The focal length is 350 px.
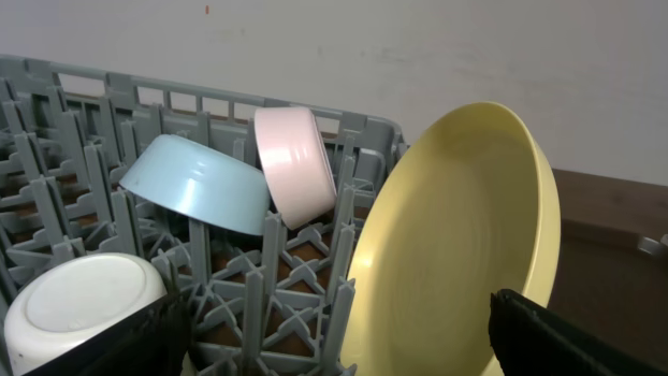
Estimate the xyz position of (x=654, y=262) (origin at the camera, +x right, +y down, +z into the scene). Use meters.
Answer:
(0.403, 0.094, 0.431)

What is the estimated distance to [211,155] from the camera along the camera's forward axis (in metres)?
0.25

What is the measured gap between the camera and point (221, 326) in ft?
0.85

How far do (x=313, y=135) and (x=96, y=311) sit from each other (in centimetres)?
20.2

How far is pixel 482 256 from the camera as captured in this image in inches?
7.03

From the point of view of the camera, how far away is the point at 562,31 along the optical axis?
0.52 meters

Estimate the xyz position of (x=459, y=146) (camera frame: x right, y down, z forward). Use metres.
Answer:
(0.081, -0.027, 0.224)

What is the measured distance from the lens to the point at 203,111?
0.47 metres

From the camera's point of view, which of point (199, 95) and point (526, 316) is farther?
point (199, 95)

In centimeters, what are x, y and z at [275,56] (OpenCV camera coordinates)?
(-9.3, -21.0, 55.4)

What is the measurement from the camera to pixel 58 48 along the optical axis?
0.55m

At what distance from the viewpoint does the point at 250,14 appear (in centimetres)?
52.2

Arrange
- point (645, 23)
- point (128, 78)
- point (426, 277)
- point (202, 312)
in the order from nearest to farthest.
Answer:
point (426, 277)
point (202, 312)
point (128, 78)
point (645, 23)

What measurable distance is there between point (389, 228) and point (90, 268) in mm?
188

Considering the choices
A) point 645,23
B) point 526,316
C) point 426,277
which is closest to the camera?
point 526,316

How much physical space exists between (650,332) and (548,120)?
37.8cm

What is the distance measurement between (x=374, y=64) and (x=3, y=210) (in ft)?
1.62

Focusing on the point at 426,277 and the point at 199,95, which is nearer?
the point at 426,277

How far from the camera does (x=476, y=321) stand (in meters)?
0.17

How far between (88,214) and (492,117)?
372 mm

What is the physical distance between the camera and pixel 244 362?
23.5cm

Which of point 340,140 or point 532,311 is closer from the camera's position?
point 532,311
